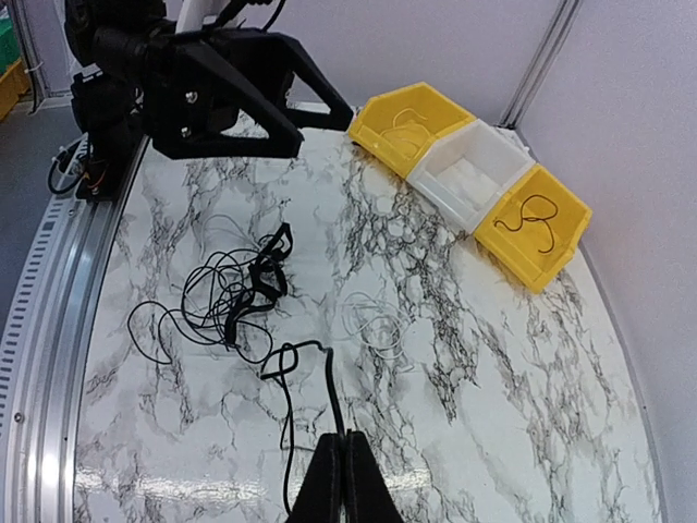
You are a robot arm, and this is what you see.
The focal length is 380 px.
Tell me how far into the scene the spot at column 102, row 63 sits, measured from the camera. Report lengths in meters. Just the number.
0.221
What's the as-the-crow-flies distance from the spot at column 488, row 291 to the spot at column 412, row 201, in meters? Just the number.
0.169
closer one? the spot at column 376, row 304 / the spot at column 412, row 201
spot at column 376, row 304
